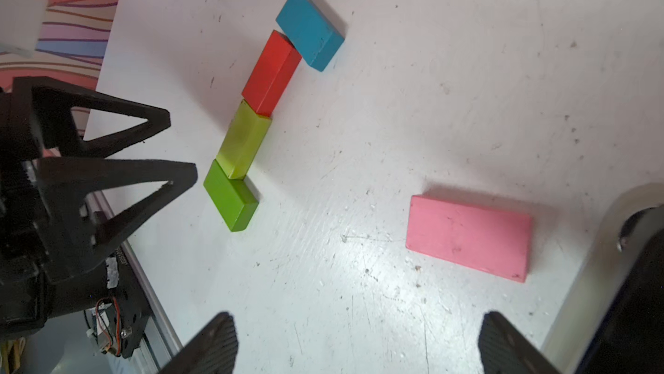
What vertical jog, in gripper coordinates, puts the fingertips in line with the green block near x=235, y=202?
The up/down move of the end effector in its own frame that lines it up with the green block near x=235, y=202 is 6.9 cm down.

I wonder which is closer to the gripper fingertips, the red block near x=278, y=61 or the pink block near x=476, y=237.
The pink block.

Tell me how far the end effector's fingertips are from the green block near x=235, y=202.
Looks like 20.5 cm.

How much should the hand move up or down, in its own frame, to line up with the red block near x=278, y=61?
The gripper's vertical error to the red block near x=278, y=61, expressed in its own frame, is 3.5 cm up.

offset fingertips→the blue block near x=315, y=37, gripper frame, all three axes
You'd move 3.6 cm left, 5.4 cm up and 17.7 cm forward.

